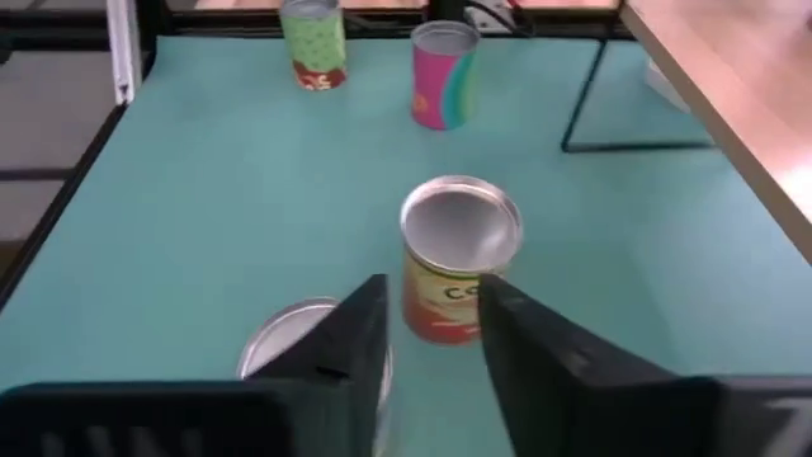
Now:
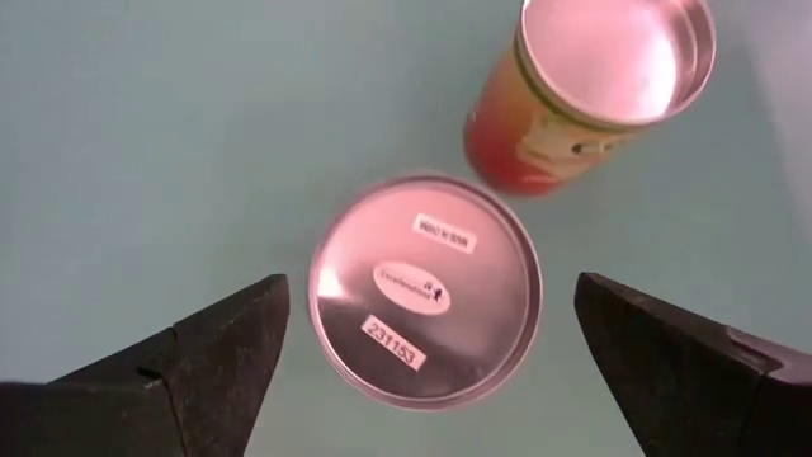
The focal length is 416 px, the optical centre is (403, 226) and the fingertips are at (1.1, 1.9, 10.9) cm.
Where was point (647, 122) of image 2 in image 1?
[493, 267]
